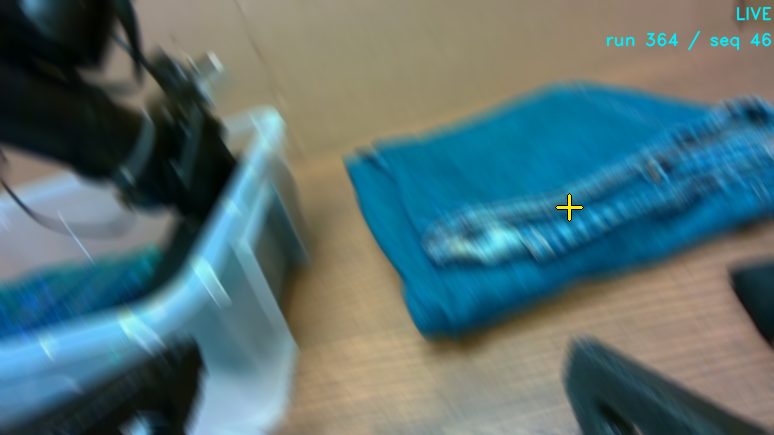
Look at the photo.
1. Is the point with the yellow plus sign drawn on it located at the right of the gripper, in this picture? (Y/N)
Y
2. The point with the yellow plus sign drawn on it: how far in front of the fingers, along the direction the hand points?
Approximately 18.8 cm.
